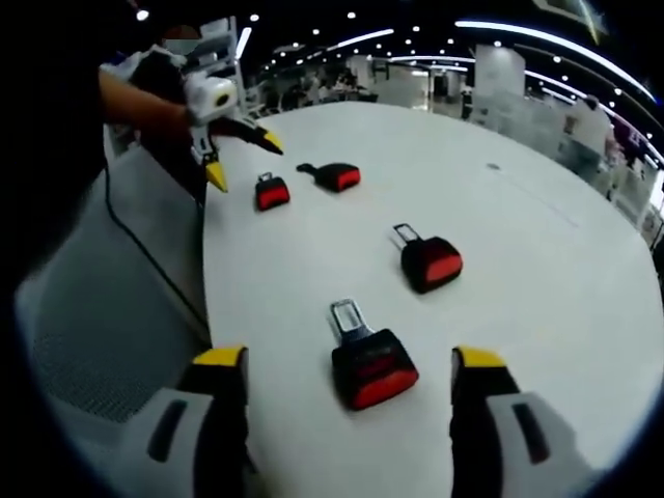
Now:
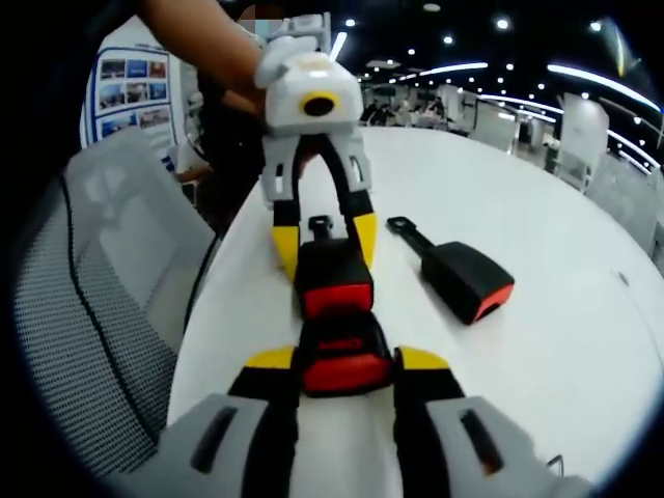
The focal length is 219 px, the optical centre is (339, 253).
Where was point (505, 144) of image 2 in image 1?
[418, 100]
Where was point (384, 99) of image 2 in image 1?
[293, 80]
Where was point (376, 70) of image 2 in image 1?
[282, 54]
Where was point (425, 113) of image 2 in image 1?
[336, 86]
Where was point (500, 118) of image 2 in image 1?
[413, 76]
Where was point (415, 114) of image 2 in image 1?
[322, 90]
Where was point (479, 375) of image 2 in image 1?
[349, 206]
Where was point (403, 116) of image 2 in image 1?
[313, 93]
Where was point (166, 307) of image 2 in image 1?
[187, 234]
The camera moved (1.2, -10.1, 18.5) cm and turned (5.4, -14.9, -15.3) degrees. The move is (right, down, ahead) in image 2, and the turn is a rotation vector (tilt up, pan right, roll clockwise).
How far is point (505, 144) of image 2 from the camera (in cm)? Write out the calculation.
In image 1: (418, 100)
Lens distortion: too large to triangulate
Depth ≈ 352.0 cm
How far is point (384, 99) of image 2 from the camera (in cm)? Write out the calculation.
In image 1: (293, 80)
Lens distortion: too large to triangulate
Depth ≈ 436.1 cm
